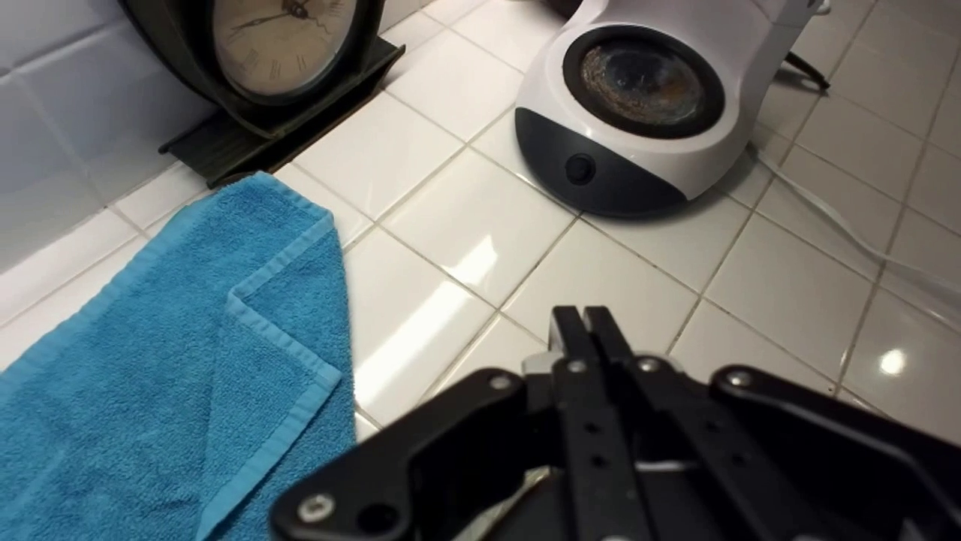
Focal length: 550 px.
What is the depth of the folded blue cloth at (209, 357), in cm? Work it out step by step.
Real span ≈ 19.3 cm
Edge pixels: (20, 357), (351, 357)
Span in pixels = 351 - 20 = 331 px
Distance from the camera = focal length * real span / span in pixels = 550 * 19.3 / 331 = 32.1 cm
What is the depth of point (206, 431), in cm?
31.8
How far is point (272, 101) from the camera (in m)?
0.391
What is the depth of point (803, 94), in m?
0.576
